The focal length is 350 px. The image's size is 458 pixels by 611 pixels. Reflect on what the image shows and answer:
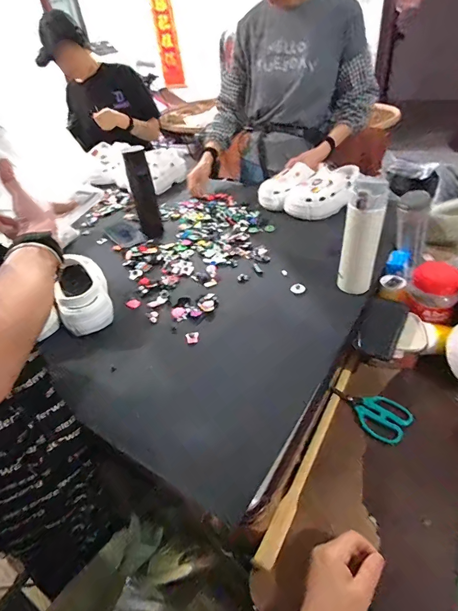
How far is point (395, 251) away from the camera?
839mm

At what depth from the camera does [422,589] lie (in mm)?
442

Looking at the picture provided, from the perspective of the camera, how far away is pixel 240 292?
769 millimetres

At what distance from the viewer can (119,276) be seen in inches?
34.18

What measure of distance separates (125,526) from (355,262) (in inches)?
25.22

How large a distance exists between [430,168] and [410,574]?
115.4cm

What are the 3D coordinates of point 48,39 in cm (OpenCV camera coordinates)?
(-72.6, -106.7, 142.3)

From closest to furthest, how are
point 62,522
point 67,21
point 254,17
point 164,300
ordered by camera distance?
1. point 62,522
2. point 164,300
3. point 254,17
4. point 67,21

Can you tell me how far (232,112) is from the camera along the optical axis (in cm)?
121.9

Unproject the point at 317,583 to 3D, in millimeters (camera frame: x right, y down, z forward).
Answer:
(102, 319, 407)

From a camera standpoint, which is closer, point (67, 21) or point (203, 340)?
point (203, 340)

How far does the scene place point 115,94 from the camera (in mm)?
1615

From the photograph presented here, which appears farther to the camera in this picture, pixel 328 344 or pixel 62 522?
pixel 328 344

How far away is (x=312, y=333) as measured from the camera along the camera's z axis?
0.715 metres

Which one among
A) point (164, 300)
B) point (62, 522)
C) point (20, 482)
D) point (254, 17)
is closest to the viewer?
point (20, 482)

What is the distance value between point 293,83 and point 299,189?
34.2 cm

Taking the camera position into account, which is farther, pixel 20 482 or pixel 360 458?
pixel 360 458

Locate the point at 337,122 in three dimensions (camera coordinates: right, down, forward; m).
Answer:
(0.338, -0.573, 1.107)

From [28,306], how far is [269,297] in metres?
0.492

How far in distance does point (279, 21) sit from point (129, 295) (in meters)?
0.894

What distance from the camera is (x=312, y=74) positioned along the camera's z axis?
1030 mm

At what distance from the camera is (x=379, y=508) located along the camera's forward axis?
0.519 metres

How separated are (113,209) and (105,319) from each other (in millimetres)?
608
